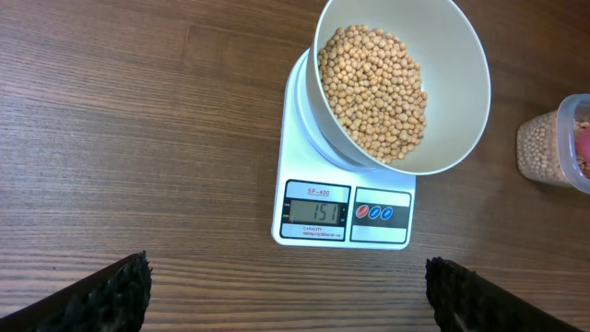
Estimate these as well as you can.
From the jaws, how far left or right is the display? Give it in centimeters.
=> 2.3 cm to the right
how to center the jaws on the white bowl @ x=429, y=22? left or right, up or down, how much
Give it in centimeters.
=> 12.4 cm to the right and 7.1 cm up
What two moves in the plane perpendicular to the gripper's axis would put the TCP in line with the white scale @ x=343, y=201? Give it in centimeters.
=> 4.6 cm to the right and 8.9 cm down
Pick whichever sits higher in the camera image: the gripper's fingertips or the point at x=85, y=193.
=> the point at x=85, y=193
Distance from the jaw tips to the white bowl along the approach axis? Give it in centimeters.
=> 23.7 cm
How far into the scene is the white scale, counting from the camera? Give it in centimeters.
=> 29.6 cm
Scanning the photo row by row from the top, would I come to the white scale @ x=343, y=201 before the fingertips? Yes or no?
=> yes
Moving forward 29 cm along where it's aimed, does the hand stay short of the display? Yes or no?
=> no
